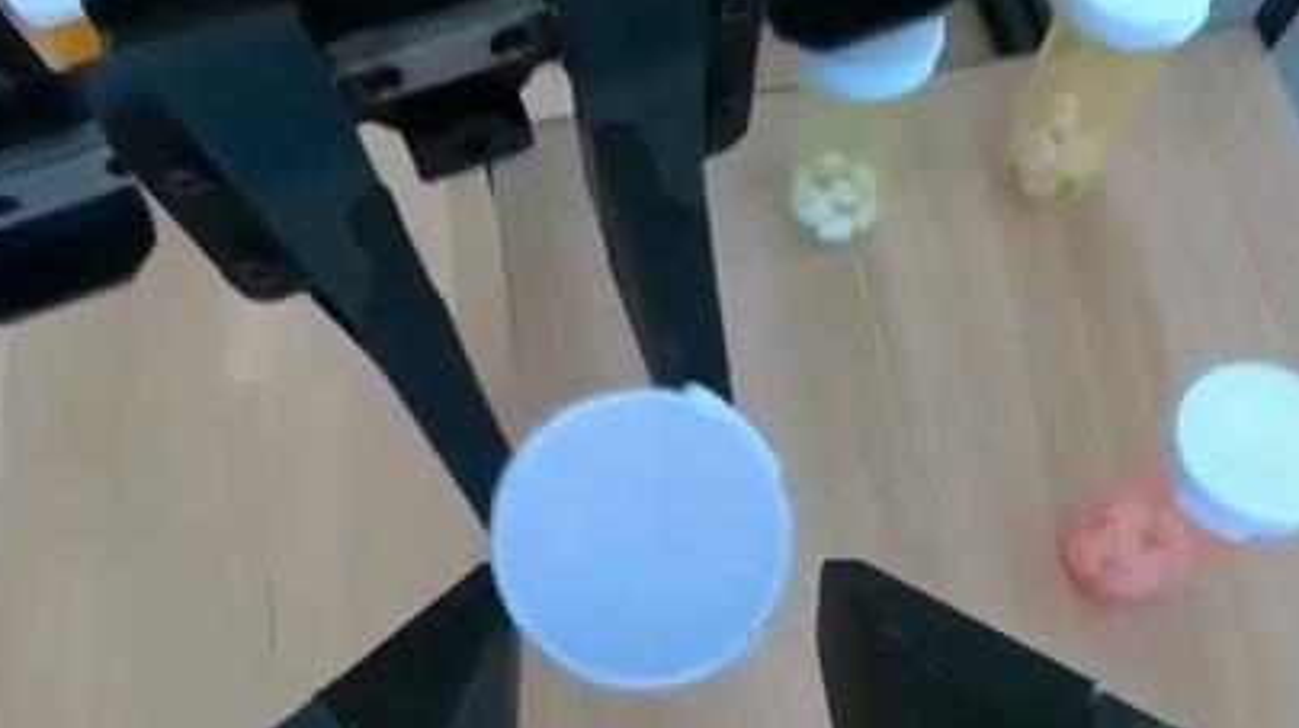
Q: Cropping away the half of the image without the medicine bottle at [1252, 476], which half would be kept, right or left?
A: right
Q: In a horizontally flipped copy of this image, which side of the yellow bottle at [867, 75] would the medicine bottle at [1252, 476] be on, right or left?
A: left
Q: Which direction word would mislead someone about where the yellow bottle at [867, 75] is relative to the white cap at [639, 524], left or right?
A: left
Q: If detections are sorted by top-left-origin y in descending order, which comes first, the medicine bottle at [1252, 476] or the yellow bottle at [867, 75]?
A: the medicine bottle
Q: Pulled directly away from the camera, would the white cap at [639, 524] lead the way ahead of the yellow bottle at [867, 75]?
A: no
